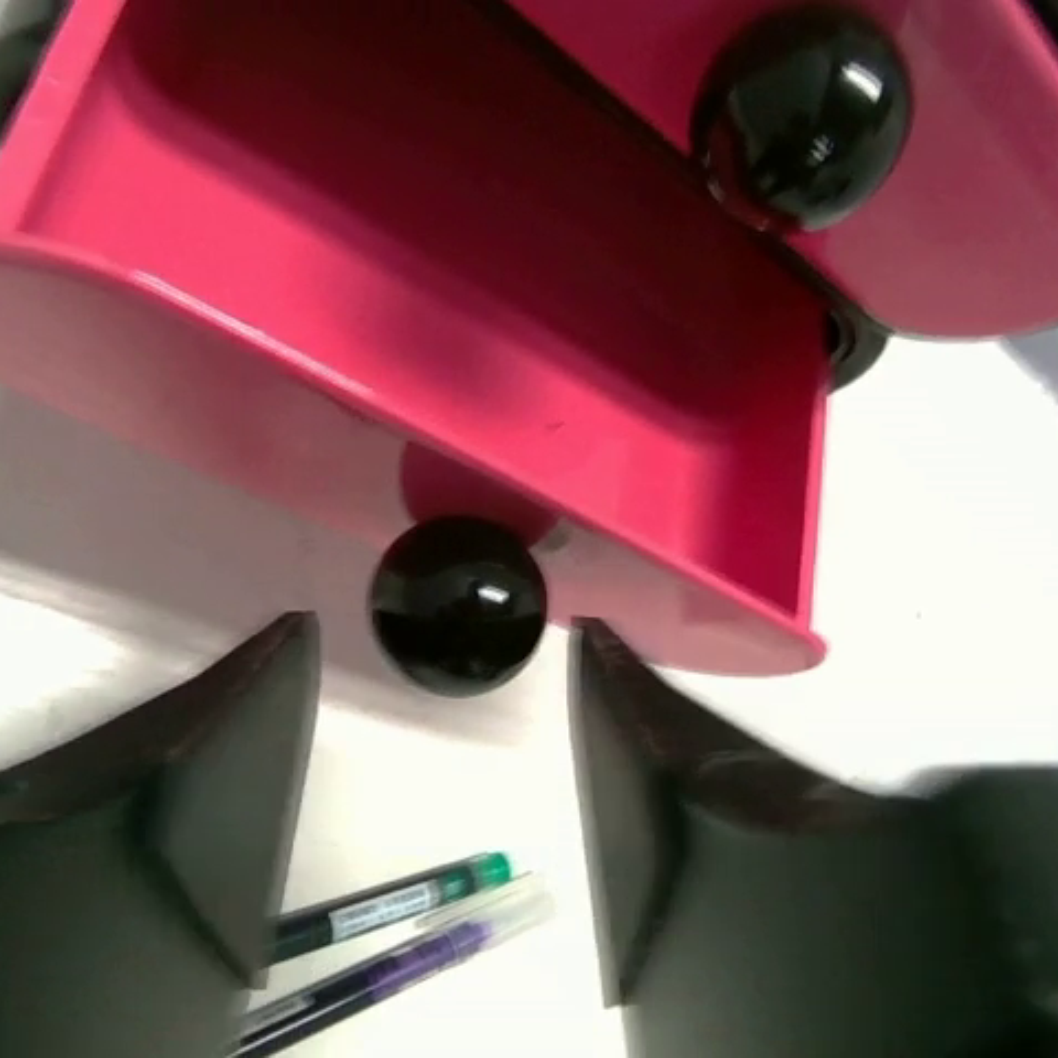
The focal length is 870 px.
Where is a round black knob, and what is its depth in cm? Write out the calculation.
Position in the image: (457, 602)
Edge pixels: (457, 516), (457, 695)
Span in the image = 695 - 516 = 179 px
Real span ≈ 3.0 cm
Depth = focal length · real span / span in the image = 870 · 3.0 / 179 = 14.6 cm
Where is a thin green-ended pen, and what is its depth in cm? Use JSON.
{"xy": [400, 900], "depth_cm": 22.8}
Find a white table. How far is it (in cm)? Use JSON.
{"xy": [3, 640], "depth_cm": 18.7}
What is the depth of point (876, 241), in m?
0.156
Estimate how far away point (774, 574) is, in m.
0.194
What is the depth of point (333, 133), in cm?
16.8
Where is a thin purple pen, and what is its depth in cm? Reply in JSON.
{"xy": [364, 988], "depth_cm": 22.1}
